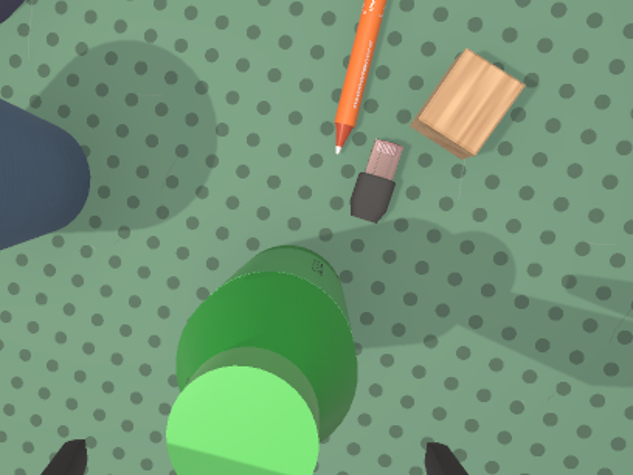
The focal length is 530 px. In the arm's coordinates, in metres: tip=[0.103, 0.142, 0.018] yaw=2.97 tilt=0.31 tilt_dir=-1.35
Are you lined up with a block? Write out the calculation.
Block: at (467, 104)
Going straight down, the gripper lands at: (262, 426)
Offset right in the picture ≈ 0.067 m
Offset up in the picture ≈ 0.085 m
Picture right, in the arm's axes = (cos(yaw), sin(yaw)) = (cos(2.97), sin(2.97)) = (-0.985, 0.171)
Picture up, in the arm's axes = (-sin(yaw), cos(yaw)) = (-0.171, -0.985)
Move = offset right × picture right + offset up × picture up = 0.067 × (-0.985, 0.171) + 0.085 × (-0.171, -0.985) = (-0.081, -0.072) m
Goal = tip + move = (0.103, 0.142) + (-0.081, -0.072) = (0.022, 0.070) m
Length of the move = √((-0.081)² + (-0.072)²) = 0.108 m
Lined up (within 0.02 m)? 0.108 ≥ 0.02, so no
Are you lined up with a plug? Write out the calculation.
Plug: at (376, 182)
Going straight down, the gripper lands at: (262, 426)
Offset right in the picture ≈ 0.034 m
Offset up in the picture ≈ 0.056 m
Picture right, in the arm's axes = (cos(yaw), sin(yaw)) = (cos(2.97), sin(2.97)) = (-0.985, 0.171)
Picture up, in the arm's axes = (-sin(yaw), cos(yaw)) = (-0.171, -0.985)
Move = offset right × picture right + offset up × picture up = 0.034 × (-0.985, 0.171) + 0.056 × (-0.171, -0.985) = (-0.043, -0.049) m
Goal = tip + move = (0.103, 0.142) + (-0.043, -0.049) = (0.060, 0.093) m
Length of the move = √((-0.043)² + (-0.049)²) = 0.065 m
Lined up (within 0.02 m)? 0.065 ≥ 0.02, so no
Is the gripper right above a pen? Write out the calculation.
Pen: at (370, 22)
Going straight down, the gripper lands at: (262, 426)
Offset right in the picture ≈ 0.030 m
Offset up in the picture ≈ 0.121 m
Picture right, in the arm's axes = (cos(yaw), sin(yaw)) = (cos(2.97), sin(2.97)) = (-0.985, 0.171)
Picture up, in the arm's axes = (-sin(yaw), cos(yaw)) = (-0.171, -0.985)
Move = offset right × picture right + offset up × picture up = 0.030 × (-0.985, 0.171) + 0.121 × (-0.171, -0.985) = (-0.050, -0.114) m
Goal = tip + move = (0.103, 0.142) + (-0.050, -0.114) = (0.053, 0.028) m
Length of the move = √((-0.050)² + (-0.114)²) = 0.124 m
Lined up (within 0.02 m)? 0.124 ≥ 0.02, so no
